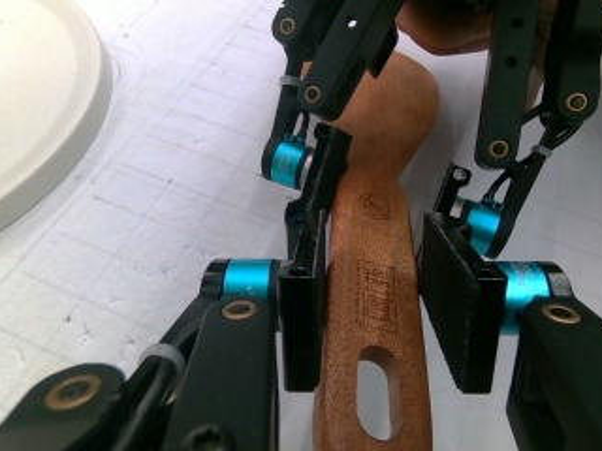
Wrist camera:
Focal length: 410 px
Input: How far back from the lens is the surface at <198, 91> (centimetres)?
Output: About 21.7 cm.
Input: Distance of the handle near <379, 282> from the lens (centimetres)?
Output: About 9.0 cm.
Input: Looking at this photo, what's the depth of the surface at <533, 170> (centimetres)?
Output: About 11.7 cm.
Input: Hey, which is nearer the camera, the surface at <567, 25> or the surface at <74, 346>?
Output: The surface at <567, 25>.
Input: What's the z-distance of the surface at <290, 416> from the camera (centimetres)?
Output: About 13.6 cm.
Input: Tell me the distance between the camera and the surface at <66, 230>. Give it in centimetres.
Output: About 17.3 cm.
